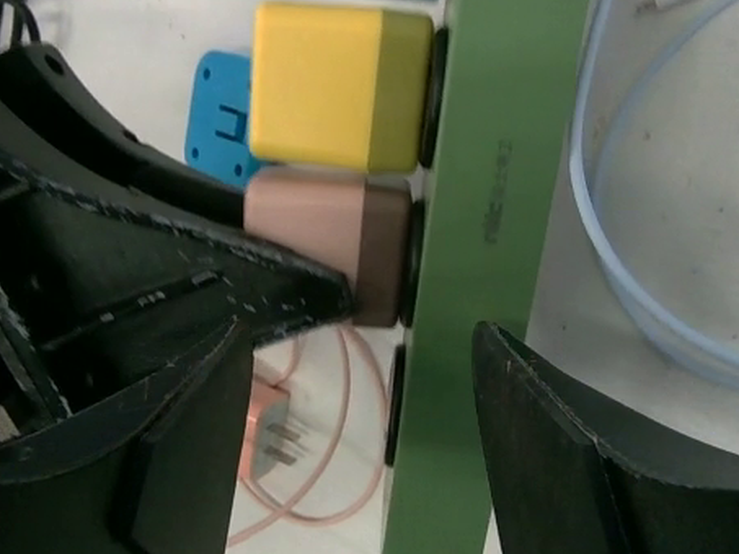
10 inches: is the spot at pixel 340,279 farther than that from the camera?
No.
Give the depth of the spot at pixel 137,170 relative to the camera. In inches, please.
The camera depth at the spot at pixel 137,170 is 7.5 inches.
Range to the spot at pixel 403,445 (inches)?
Seen from the camera, the spot at pixel 403,445 lies at a depth of 6.6 inches.
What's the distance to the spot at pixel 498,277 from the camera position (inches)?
The spot at pixel 498,277 is at a depth of 6.0 inches.
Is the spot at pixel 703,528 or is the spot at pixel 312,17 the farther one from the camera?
For the spot at pixel 703,528 versus the spot at pixel 312,17, the deeper object is the spot at pixel 312,17.
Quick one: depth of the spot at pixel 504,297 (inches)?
The camera depth at the spot at pixel 504,297 is 6.0 inches.
